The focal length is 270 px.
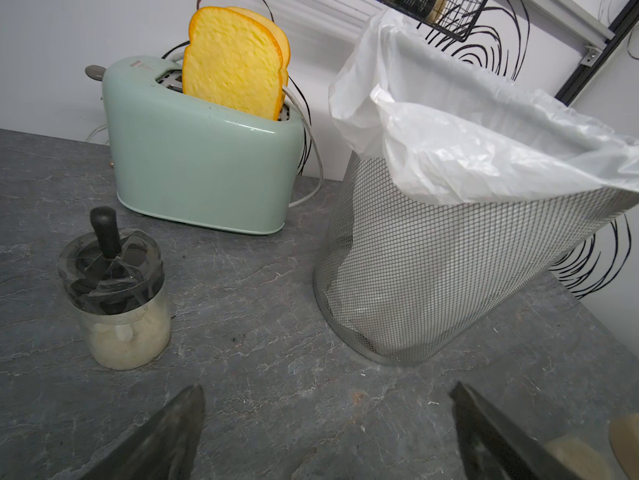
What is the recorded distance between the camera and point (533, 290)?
0.566 meters

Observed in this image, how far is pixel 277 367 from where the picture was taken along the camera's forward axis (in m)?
0.290

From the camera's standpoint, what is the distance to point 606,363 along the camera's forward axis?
1.547ft

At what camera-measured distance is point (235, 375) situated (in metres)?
0.272

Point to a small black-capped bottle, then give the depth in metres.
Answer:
[118, 299], 0.188 metres

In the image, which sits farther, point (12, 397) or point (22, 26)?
point (22, 26)

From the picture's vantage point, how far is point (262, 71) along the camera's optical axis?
30.8cm

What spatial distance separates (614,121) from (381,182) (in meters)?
0.756

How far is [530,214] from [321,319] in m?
0.249

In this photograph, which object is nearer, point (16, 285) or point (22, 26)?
point (16, 285)

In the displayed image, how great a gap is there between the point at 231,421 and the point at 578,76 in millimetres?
970

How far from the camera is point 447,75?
0.522 ft

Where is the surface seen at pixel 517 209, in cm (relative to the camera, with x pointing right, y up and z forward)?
(13.4, 1.9, 17.7)

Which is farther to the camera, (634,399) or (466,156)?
(634,399)

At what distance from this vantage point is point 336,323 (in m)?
0.339

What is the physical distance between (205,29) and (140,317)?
273 mm

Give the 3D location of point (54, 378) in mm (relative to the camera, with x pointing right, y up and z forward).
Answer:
(-223, -109, 227)

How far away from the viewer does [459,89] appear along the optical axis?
0.156 m
